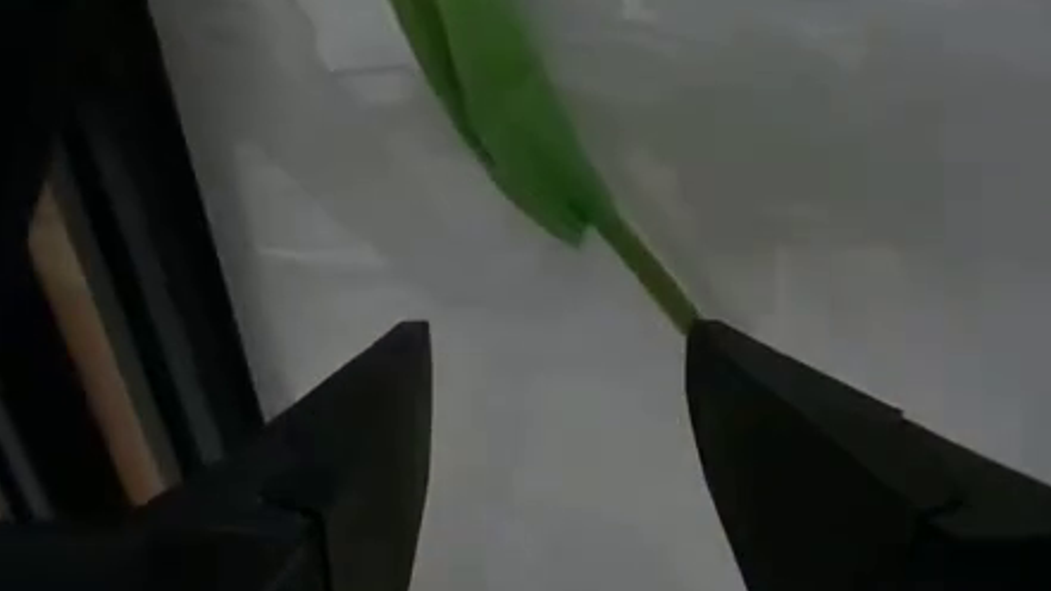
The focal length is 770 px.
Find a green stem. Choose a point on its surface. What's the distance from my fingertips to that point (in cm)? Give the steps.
Where the fingertips would meet: at (562, 351), depth ≈ 11.0 cm
Green stem: at (475, 44), depth ≈ 12.2 cm
Forward = object depth - fingertip depth = 12.2 - 11.0 = 1.2 cm
Right of the fingertips ≈ -1.3 cm
Down from the fingertips ≈ -4.6 cm
Distance = √(forward² + right² + down²) = √(1.2² + (-1.3)² + (-4.6)²) = 4.9 cm
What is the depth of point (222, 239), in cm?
15.7
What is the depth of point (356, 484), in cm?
6.9
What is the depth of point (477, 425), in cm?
16.3
